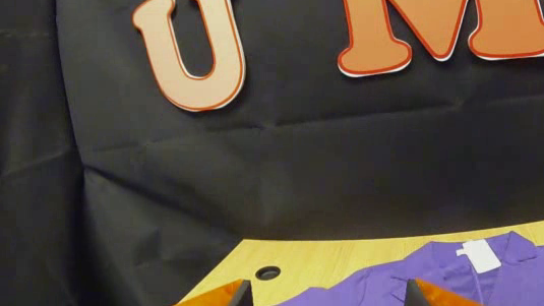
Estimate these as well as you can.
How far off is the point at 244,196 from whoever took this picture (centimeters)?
~79.1 centimeters
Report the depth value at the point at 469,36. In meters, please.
~0.414 meters
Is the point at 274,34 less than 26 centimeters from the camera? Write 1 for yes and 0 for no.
0
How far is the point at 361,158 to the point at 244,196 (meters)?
~0.318 meters
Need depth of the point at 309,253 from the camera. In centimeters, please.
~73.5 centimeters
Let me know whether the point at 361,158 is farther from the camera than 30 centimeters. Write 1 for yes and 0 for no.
1
